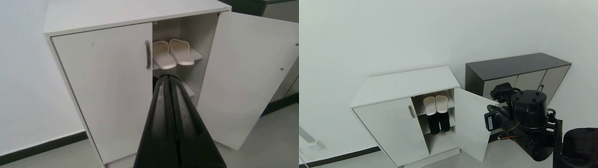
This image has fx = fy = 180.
camera-to-white slippers located at (177,50) distance (centimetres)	71.2
the spot at (252,162) depth value (centimetres)	99.5
depth of the spot at (289,89) (centimetres)	112.8
the spot at (220,4) camera range (centimetres)	54.2
the spot at (32,93) z distance from camera (centimetres)	78.7
3D distance between the spot at (141,47) and the white slippers located at (177,50) (centimetres)	25.2
sensor-to-spot at (216,93) distance (centimetres)	72.7
